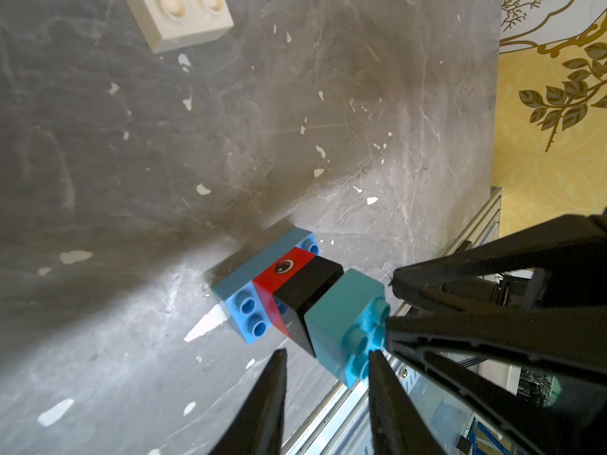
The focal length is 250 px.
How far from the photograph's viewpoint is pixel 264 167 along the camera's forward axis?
0.152m

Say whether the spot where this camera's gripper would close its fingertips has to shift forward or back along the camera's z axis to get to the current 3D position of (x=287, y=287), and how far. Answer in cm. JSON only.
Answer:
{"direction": "forward", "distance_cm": 2.7}

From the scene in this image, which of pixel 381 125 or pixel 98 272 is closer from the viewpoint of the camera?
pixel 98 272

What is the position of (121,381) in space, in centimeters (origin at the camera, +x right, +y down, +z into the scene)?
(-8.1, 6.5, 12.4)

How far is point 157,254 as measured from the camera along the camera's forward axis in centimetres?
12.4

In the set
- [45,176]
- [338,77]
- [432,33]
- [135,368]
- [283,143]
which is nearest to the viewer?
[45,176]

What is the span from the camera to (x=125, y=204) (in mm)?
114

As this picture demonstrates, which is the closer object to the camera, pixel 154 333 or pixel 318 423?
pixel 154 333

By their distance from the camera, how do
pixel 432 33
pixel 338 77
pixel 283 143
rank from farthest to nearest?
pixel 432 33 > pixel 338 77 > pixel 283 143

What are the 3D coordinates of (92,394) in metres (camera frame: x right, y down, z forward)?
(-0.089, 0.067, 0.118)

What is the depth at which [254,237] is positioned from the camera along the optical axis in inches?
6.13

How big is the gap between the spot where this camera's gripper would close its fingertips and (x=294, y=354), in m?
0.105

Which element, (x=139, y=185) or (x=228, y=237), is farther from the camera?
(x=228, y=237)

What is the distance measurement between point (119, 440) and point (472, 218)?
50.7 centimetres

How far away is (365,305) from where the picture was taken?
10.2 cm

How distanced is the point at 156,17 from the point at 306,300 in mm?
117

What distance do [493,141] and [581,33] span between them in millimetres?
188

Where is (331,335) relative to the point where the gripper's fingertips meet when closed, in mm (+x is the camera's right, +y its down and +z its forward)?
(3, -9, 1)

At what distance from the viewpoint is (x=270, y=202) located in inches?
6.23

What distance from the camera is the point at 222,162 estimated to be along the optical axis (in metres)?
0.136

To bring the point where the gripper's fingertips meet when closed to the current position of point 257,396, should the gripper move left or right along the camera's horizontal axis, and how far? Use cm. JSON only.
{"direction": "left", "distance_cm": 2.1}

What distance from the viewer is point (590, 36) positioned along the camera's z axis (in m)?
0.362

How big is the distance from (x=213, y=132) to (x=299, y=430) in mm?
217

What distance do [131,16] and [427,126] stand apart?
0.881 ft

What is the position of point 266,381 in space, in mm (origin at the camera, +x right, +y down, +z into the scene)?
(-11, 43, 78)

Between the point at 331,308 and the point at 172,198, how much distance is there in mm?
87

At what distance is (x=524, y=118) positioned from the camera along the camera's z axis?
0.458 metres
